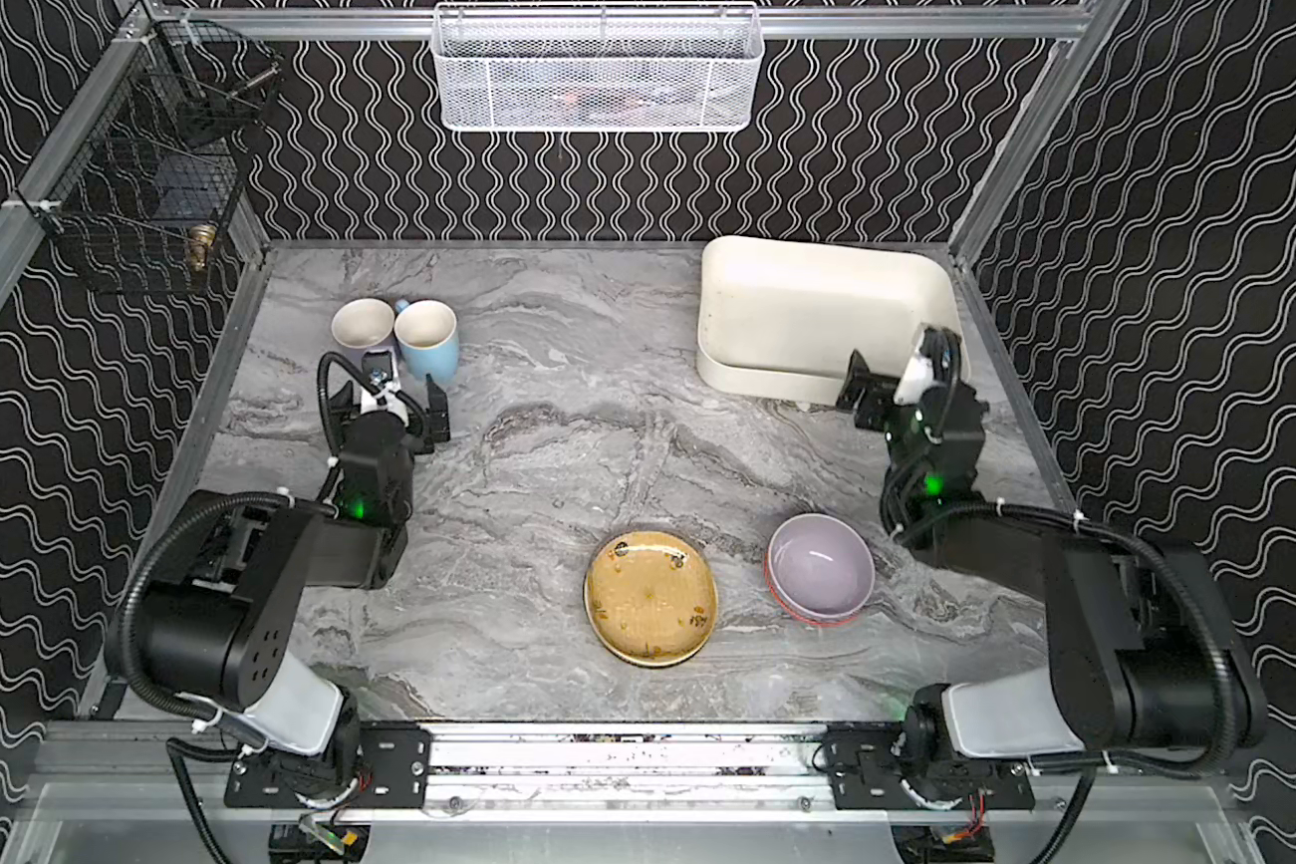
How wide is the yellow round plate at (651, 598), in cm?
15.2
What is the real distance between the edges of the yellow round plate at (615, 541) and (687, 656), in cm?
14.5
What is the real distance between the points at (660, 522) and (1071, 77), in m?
0.802
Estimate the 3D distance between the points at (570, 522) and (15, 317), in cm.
63.6
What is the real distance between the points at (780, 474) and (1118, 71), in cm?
65.2
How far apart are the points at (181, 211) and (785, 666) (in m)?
0.860
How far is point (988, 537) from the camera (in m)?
0.610
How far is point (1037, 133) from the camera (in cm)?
105.9
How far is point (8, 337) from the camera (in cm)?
72.5
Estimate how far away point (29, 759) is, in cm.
75.7
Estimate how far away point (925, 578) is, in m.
0.885
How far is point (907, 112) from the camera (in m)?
1.076
